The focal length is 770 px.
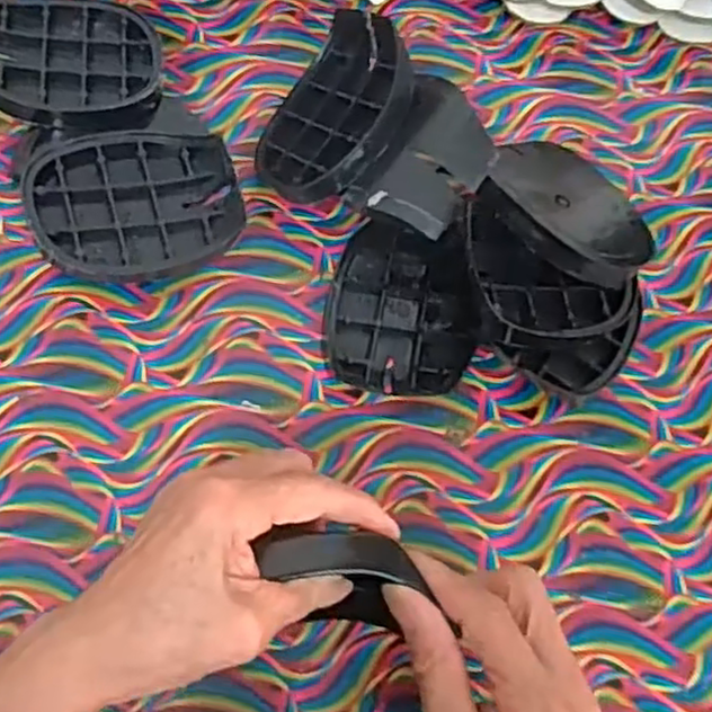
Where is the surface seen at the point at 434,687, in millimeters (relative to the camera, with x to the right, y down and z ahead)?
(29, 130, 325)

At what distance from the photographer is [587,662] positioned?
426mm

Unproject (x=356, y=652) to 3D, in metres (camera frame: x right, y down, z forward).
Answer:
(-0.002, 0.148, 0.408)

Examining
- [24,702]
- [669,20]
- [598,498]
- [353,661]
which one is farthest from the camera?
[669,20]

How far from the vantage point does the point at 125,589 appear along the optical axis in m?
0.301

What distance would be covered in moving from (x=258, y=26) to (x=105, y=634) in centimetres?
40.8

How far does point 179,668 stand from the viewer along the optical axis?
29.3 cm

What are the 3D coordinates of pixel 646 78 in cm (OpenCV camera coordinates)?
(20.3, -19.8, 55.2)

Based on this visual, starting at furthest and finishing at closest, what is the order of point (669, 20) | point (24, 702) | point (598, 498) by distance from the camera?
point (669, 20), point (598, 498), point (24, 702)

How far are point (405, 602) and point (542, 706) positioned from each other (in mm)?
63

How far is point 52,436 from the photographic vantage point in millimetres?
414

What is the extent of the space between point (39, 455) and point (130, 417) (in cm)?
5.2

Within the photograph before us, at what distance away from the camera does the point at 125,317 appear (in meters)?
0.440

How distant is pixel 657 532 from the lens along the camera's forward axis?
0.452 m

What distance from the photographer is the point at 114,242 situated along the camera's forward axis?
42.3 cm

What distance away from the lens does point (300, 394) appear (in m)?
0.439

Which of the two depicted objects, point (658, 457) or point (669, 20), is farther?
point (669, 20)

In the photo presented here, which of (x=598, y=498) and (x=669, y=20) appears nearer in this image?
(x=598, y=498)

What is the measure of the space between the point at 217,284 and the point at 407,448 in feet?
0.478

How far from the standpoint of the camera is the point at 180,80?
0.497m

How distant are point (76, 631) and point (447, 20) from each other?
458mm

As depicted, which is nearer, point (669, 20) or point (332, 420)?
point (332, 420)

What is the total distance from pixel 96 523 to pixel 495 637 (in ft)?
0.683
